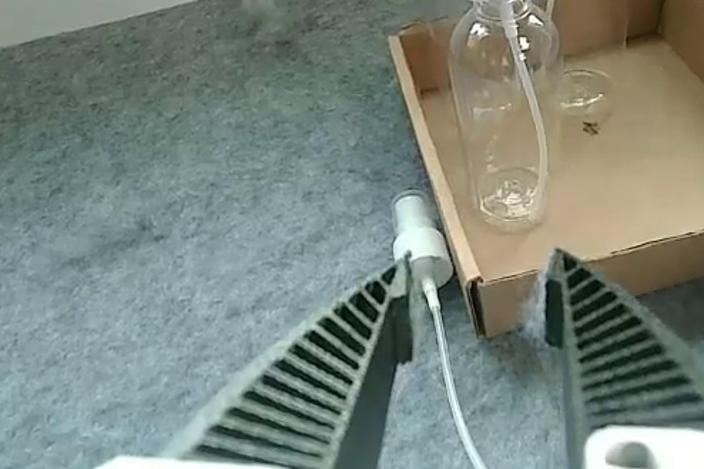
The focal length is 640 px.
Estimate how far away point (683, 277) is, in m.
0.243
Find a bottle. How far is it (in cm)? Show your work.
Position in the image: (505, 46)
Opposite edges: (451, 40), (557, 40)
Size in the image = 557 − 451 = 106 px
Physical size ≈ 3.8 cm
Distance from the camera = focal length × physical size ÷ size in the image = 640 × 3.8 ÷ 106 = 22.9 cm
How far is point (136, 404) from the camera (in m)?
0.245
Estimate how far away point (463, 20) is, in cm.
22.3
